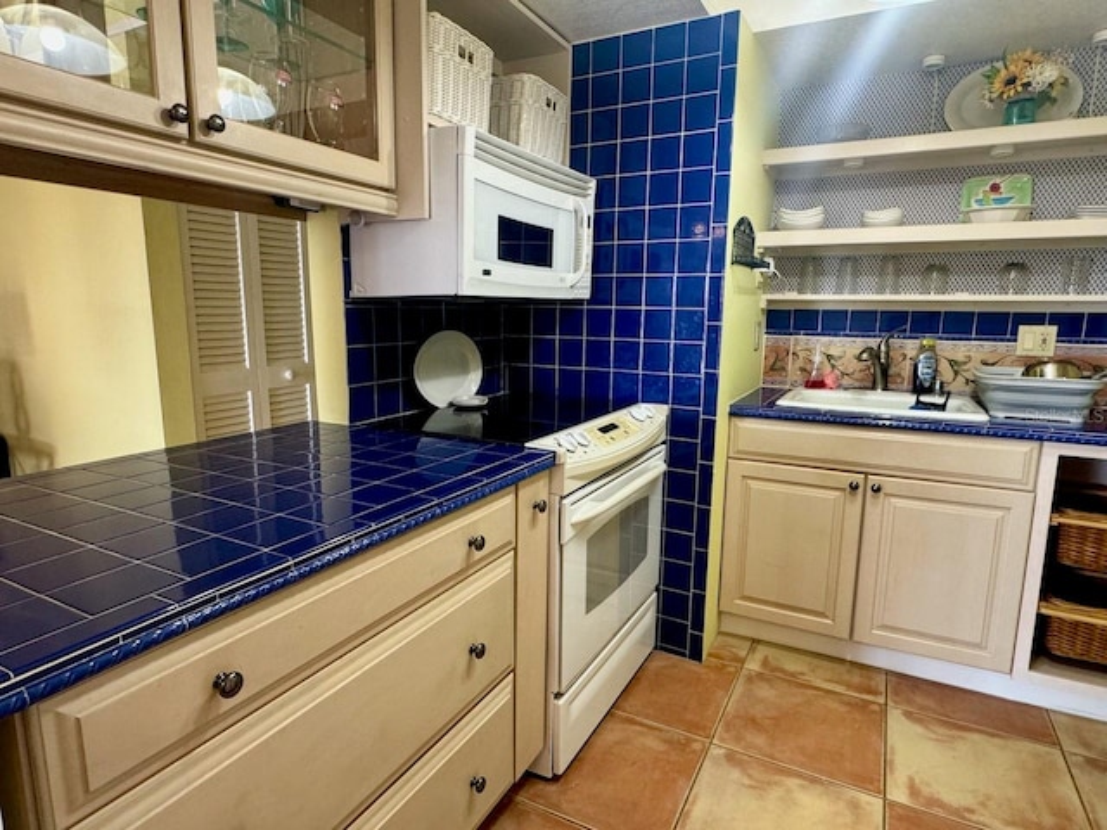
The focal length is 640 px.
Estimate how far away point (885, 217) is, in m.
2.191
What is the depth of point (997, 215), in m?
2.088
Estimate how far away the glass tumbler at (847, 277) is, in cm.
243.6
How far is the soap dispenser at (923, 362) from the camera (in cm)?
225.8
